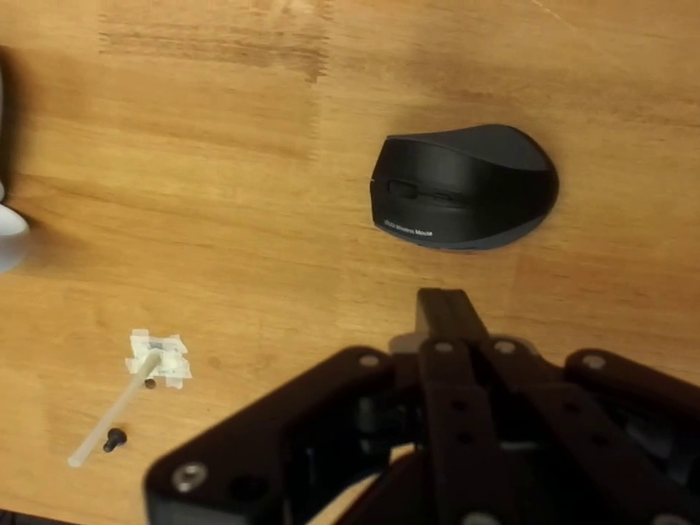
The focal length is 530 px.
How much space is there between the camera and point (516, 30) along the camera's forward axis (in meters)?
0.285

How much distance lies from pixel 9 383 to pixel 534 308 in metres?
0.389

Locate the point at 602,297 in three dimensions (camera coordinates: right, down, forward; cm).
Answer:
(15.3, 2.1, 32.7)

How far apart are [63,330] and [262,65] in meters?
0.241

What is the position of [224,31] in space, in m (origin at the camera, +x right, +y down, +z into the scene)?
(-0.071, -0.131, 0.302)

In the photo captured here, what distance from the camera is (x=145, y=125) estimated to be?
32.6 cm

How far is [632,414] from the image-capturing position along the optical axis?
0.112 metres

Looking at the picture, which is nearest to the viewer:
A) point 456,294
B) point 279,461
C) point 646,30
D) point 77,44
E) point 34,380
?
point 279,461

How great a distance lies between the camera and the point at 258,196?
0.333m

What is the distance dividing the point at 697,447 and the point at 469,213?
193 mm

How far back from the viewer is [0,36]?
31.8 centimetres

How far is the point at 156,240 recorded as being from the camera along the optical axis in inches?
13.85

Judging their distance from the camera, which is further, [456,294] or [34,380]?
[34,380]

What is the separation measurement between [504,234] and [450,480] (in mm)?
231

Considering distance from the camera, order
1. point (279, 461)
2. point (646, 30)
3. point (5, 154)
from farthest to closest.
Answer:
point (5, 154)
point (646, 30)
point (279, 461)

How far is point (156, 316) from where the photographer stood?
372mm

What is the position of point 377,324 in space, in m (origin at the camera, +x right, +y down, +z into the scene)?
(0.018, 0.041, 0.352)

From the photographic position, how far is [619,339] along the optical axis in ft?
1.099

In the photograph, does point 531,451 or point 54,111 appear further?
point 54,111

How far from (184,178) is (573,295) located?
0.251 meters

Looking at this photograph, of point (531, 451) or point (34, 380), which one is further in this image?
point (34, 380)

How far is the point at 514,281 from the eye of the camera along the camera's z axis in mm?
331

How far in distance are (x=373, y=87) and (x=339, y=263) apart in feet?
0.356
